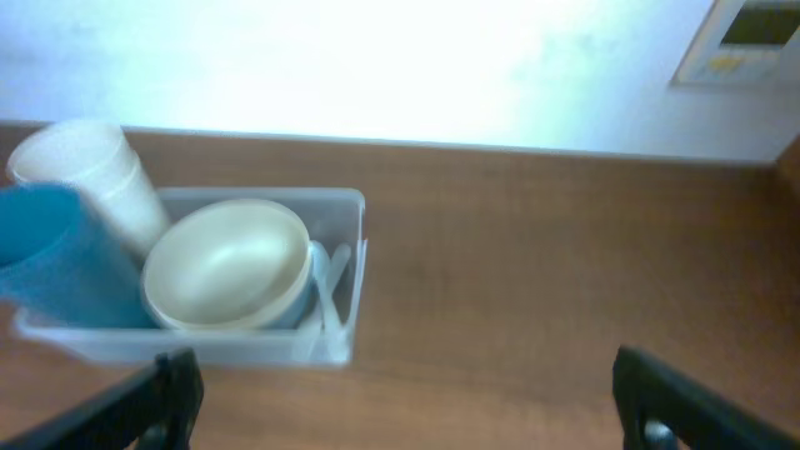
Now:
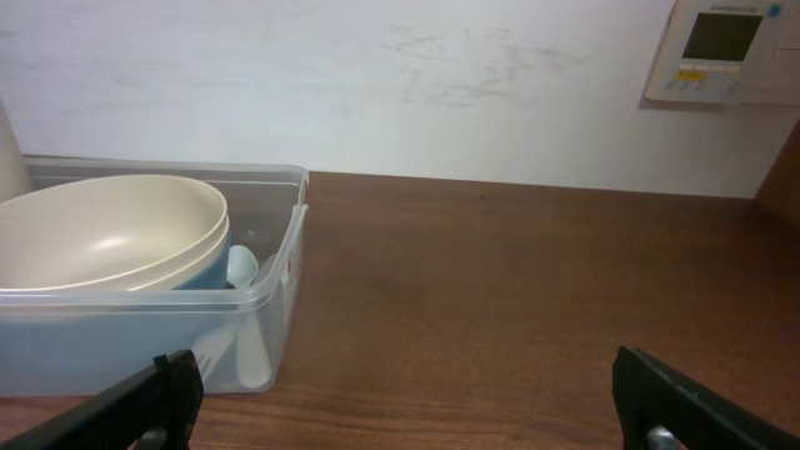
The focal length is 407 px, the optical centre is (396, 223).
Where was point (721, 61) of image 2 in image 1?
[762, 47]
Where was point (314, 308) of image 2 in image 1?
[372, 296]
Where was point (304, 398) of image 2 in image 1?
[372, 368]
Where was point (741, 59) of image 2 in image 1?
[782, 45]
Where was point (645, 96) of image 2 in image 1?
[677, 78]
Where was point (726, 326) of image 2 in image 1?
[684, 314]
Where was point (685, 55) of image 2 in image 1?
[723, 41]
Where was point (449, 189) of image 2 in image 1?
[480, 162]
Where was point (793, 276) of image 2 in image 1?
[765, 262]
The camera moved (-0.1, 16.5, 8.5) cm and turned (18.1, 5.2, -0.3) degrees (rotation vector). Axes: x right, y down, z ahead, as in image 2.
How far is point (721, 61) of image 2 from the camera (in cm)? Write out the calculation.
Match in image 1: (762, 47)
Lens distortion: small
Without the rotation = (762, 47) rotated by (-18.1, -5.2, 0.3) degrees = (677, 194)
Disparity in y = 194 - 61 = 133 px
Pixels from centre = 194 - 223 = -29 px
Depth = (focal length × move down - pixels from centre × move ahead) / disparity = (407 × 16.5 - (-29) × 8.5) / 133 = (6715.5 - (-246.5)) / 133 = 6962 / 133 = 52.3 cm
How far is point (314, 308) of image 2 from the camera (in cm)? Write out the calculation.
Match in image 1: (372, 296)
Lens distortion: small
Without the rotation = (372, 296) rotated by (-18.1, -5.2, 0.3) degrees = (328, 443)
Disparity in y = 443 - 308 = 135 px
Pixels from centre = 443 - 223 = 220 px
Depth = (focal length × move down - pixels from centre × move ahead) / disparity = (407 × 16.5 - 220 × 8.5) / 135 = (6715.5 - 1870) / 135 = 4845.5 / 135 = 35.9 cm
